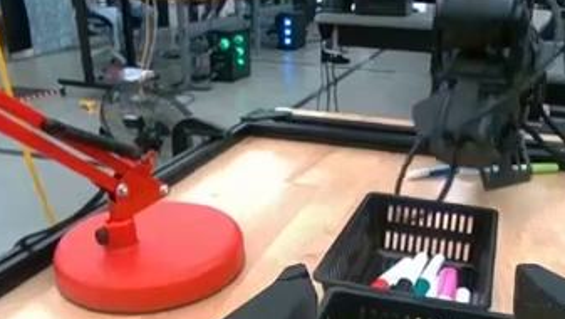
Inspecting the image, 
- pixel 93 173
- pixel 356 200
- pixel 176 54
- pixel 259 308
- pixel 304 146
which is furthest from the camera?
pixel 176 54

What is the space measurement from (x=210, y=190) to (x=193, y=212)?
0.409 feet

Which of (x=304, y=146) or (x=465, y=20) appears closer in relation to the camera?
(x=465, y=20)

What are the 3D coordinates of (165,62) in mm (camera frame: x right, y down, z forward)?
(-752, -627, 3744)

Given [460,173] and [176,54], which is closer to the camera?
[460,173]

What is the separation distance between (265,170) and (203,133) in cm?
13.0

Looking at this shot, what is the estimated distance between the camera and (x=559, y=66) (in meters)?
0.97

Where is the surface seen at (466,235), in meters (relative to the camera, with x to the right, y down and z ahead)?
(0.154, 0.064, 0.436)

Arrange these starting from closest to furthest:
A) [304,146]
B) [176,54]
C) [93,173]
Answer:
[93,173] < [304,146] < [176,54]

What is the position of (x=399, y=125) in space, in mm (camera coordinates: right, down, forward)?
(178, -52, 808)

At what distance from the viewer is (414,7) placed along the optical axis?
45.66 inches

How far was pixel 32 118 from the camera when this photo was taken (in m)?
0.38

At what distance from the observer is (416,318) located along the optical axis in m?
0.30

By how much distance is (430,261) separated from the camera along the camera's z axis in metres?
0.44

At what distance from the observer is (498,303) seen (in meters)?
0.40

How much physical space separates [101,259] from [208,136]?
357mm

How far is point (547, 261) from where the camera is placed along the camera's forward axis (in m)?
0.45

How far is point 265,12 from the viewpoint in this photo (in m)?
4.37

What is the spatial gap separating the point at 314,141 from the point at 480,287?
1.480 feet

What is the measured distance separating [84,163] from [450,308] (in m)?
0.27

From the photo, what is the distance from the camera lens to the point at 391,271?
0.41 meters

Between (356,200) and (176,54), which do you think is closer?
(356,200)

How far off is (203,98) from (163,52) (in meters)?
0.51
